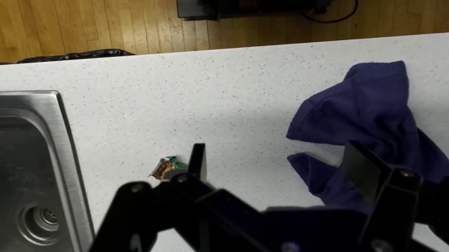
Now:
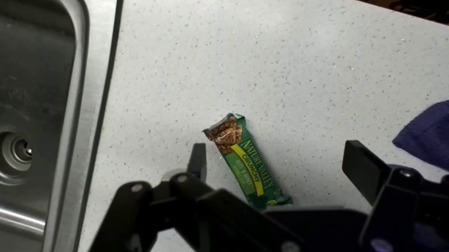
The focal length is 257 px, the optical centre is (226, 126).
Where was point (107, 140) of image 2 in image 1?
[96, 198]
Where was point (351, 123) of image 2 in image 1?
[252, 133]
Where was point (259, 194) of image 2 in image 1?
hidden
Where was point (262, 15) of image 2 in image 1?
[159, 83]
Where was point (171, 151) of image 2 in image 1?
hidden
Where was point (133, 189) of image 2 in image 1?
on the gripper
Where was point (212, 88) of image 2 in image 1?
[147, 142]
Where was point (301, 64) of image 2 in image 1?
[199, 106]
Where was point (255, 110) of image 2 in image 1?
[183, 147]
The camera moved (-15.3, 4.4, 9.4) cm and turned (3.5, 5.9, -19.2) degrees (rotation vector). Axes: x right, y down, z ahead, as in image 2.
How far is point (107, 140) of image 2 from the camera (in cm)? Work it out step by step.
In image 1: (96, 198)
Lens distortion: small
Without the rotation = (96, 198) rotated by (-3.5, -5.9, 19.2) degrees = (38, 165)
Disparity in x = 38 - 107 = -69 px
Pixels from centre = 38 - 226 = -188 px
Depth = (focal length * move right - pixels from centre * move ahead) / disparity = (257 * (-15.3) - (-188) * 9.4) / (-69) = (-3932.1 - (-1767.2)) / (-69) = -2164.9 / (-69) = 31.4 cm
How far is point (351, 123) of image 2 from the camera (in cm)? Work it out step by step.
In image 1: (252, 133)
Lens distortion: small
Without the rotation = (252, 133) rotated by (-3.5, -5.9, 19.2) degrees = (220, 152)
Disparity in x = 220 - 351 = -131 px
Pixels from centre = 220 - 226 = -6 px
Depth = (focal length * move right - pixels from centre * move ahead) / disparity = (257 * (-15.3) - (-6) * 9.4) / (-131) = (-3932.1 - (-56.4)) / (-131) = -3875.7 / (-131) = 29.6 cm
